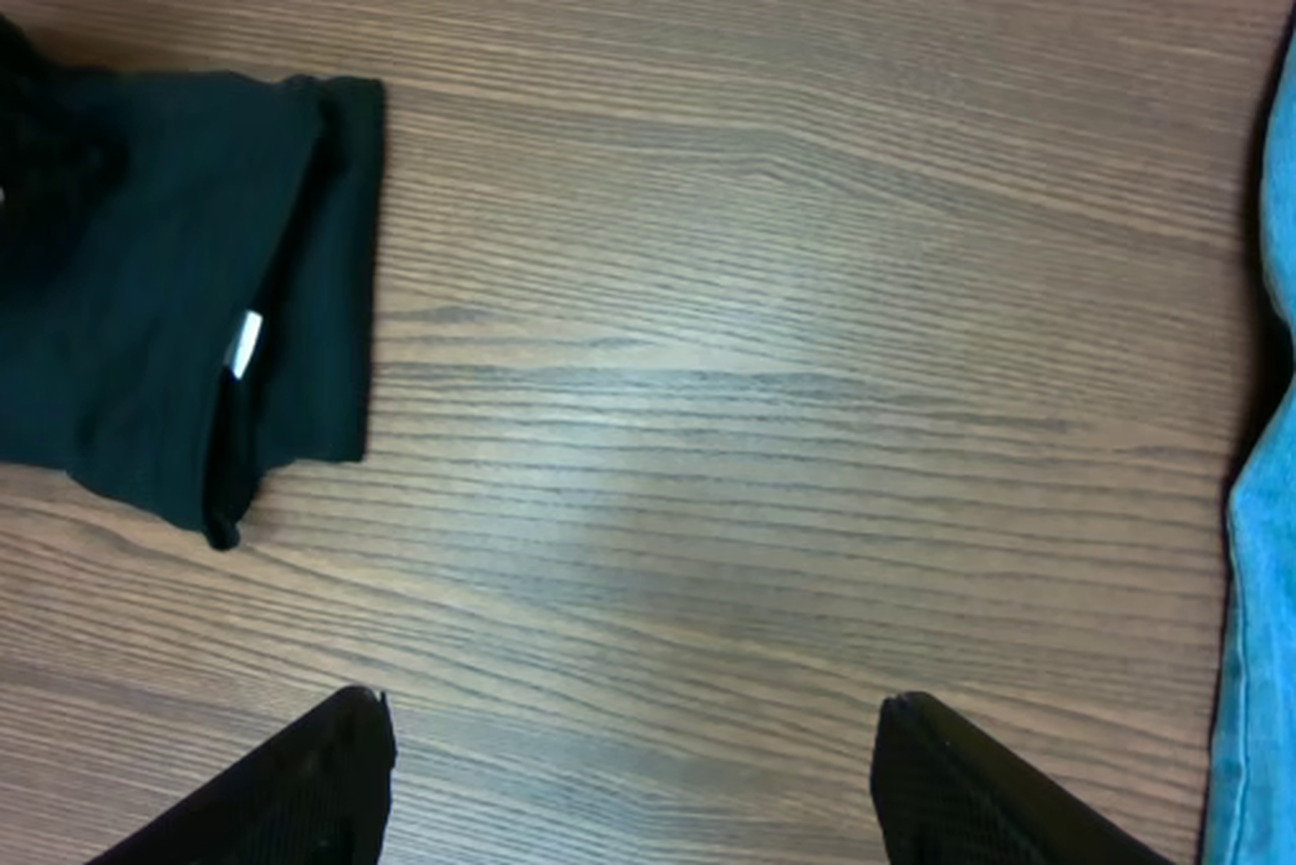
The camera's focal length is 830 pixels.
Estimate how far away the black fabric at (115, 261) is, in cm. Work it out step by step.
Physical span ≈ 17.9 cm
Opposite edges: (68, 471), (157, 75)
Apparent span = √((157 − 68)² + (471 − 75)²) = 406 px
Distance from the camera = focal length × physical span / apparent span = 830 × 17.9 / 406 = 36.6 cm
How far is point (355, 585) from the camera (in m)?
0.362
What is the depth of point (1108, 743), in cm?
35.2
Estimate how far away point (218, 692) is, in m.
0.362
